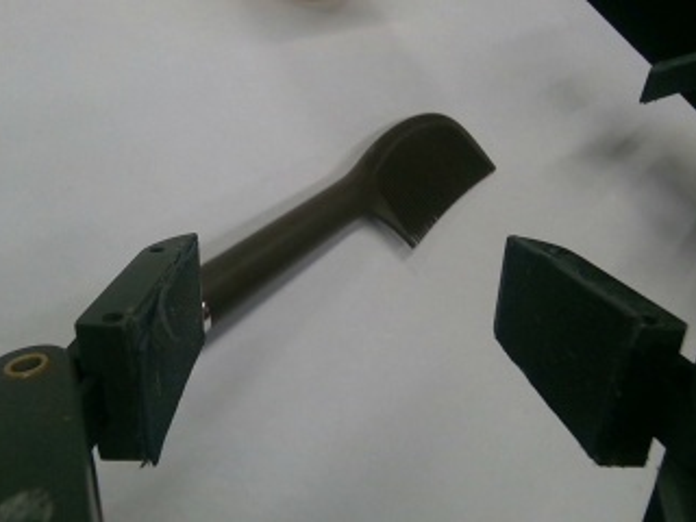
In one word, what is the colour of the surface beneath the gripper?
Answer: White
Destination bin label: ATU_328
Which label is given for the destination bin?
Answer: The destination bin is labelled ATU_328.
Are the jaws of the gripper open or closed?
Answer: Open
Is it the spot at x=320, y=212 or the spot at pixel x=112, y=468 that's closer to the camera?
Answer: The spot at pixel x=112, y=468.
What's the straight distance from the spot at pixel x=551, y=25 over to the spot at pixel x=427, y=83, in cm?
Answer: 20.6 centimetres.
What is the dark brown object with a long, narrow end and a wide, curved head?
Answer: A handled tool
